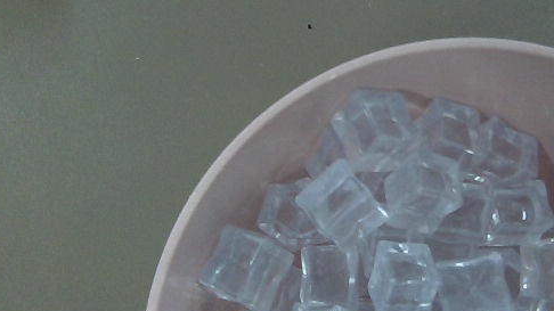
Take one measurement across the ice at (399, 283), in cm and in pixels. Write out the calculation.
Actual span ≈ 2.4 cm
Endpoints: (368, 283), (436, 283)
Span in pixels = 436 - 368 = 68 px
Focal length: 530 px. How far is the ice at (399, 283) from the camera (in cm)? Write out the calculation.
Depth = focal length * actual span / span in pixels = 530 * 2.4 / 68 = 18.7 cm
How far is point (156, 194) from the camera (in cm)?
26.7
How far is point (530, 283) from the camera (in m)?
0.199
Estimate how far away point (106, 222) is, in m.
0.266
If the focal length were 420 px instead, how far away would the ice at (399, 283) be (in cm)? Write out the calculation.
Depth = focal length * actual span / span in pixels = 420 * 2.4 / 68 = 14.8 cm
